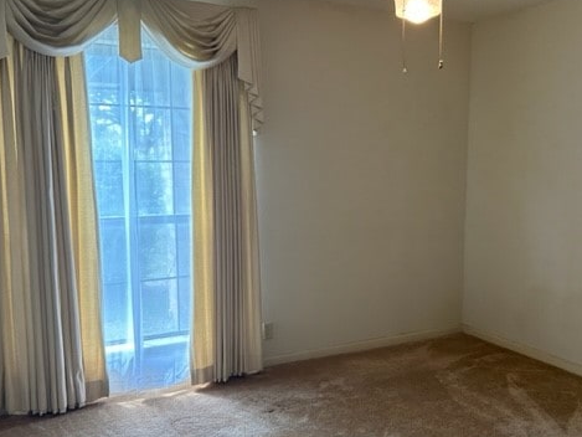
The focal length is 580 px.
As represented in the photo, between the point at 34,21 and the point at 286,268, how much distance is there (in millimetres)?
2099

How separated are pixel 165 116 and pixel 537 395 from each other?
282 cm

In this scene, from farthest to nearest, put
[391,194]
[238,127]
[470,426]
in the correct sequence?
[391,194], [238,127], [470,426]

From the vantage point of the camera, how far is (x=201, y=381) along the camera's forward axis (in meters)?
3.64

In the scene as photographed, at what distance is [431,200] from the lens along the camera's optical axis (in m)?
4.51

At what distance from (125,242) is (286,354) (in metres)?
1.37

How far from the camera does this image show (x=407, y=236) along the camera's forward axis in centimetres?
443

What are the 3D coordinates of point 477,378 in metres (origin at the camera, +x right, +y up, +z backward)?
(1.23, -1.05, -3.75)

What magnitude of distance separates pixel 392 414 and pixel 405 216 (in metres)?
1.65

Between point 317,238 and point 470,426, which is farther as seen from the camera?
point 317,238

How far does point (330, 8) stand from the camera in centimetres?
398

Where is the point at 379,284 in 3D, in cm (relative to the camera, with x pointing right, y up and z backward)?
(67, -50, -435)

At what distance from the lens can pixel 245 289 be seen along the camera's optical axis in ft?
12.2

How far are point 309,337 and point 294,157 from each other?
1283mm

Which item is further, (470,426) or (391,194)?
(391,194)

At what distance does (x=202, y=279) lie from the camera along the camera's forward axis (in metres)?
3.64

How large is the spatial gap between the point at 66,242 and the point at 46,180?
1.15 ft

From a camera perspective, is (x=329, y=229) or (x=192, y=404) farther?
(x=329, y=229)

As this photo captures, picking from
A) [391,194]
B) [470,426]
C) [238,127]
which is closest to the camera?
[470,426]

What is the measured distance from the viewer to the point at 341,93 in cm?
407

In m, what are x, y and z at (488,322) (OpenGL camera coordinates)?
(1.57, -0.82, -4.52)

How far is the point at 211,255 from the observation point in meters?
3.61

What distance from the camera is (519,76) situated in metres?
4.14
